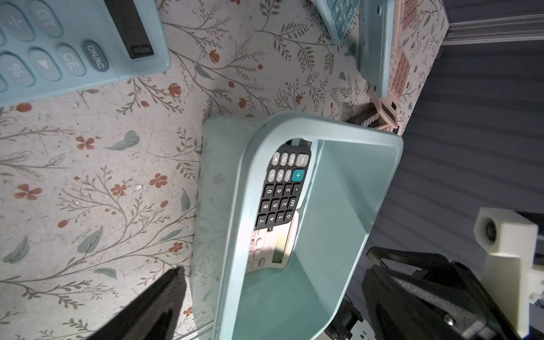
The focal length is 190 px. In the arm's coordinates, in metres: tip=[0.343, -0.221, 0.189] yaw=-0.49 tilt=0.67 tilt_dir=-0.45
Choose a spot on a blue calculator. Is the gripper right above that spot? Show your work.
Blue calculator: pixel (72, 45)
Where the gripper would land: (243, 243)
Offset right in the image ≈ -0.051 m
Offset up in the image ≈ 0.103 m
Image right, in the arm's axes = (cos(yaw), sin(yaw)) = (cos(-0.49), sin(-0.49)) = (0.882, -0.471)
Image up, in the arm's axes = (-sin(yaw), cos(yaw)) = (0.471, 0.882)
Move = offset right · image right + offset up · image up = -0.051 · (0.882, -0.471) + 0.103 · (0.471, 0.882) = (0.004, 0.115) m
Goal = tip + move = (0.343, -0.221) + (0.004, 0.115) = (0.347, -0.106) m
Length of the move = √(0.004² + 0.115²) = 0.115 m
Lined up (within 0.02 m)? 0.115 ≥ 0.02, so no
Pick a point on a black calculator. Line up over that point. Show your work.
Black calculator: pixel (288, 165)
Where the gripper would land: (243, 243)
Offset right in the image ≈ 0.121 m
Offset up in the image ≈ -0.018 m, after correcting for the viewing angle (in raw pixels, the point is above the landing spot)
Image right, in the arm's axes = (cos(yaw), sin(yaw)) = (cos(-0.49), sin(-0.49)) = (0.882, -0.471)
Image up, in the arm's axes = (-sin(yaw), cos(yaw)) = (0.471, 0.882)
Move = offset right · image right + offset up · image up = 0.121 · (0.882, -0.471) + (-0.018) · (0.471, 0.882) = (0.098, -0.073) m
Goal = tip + move = (0.343, -0.221) + (0.098, -0.073) = (0.441, -0.294) m
Length of the move = √(0.098² + (-0.073)²) = 0.122 m
Already lined up (within 0.02 m)? 0.122 ≥ 0.02, so no
